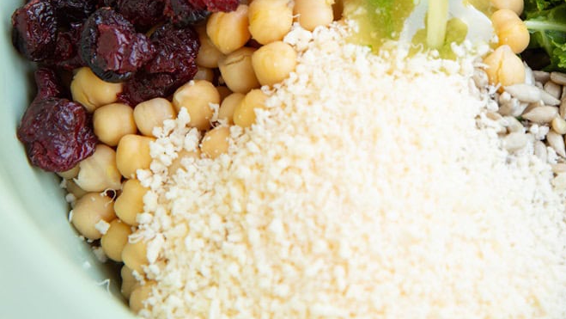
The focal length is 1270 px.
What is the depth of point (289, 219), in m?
0.249
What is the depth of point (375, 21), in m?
0.275
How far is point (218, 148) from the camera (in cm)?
26.4
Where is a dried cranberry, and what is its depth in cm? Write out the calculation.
Location: (54, 128)
Opposite edges: (39, 71), (67, 170)
Apparent size = √((67 - 39)² + (170 - 71)²) = 103 px
Actual size ≈ 2.1 cm
Distance = focal length × actual size / apparent size = 1270 × 2.1 / 103 = 25.9 cm
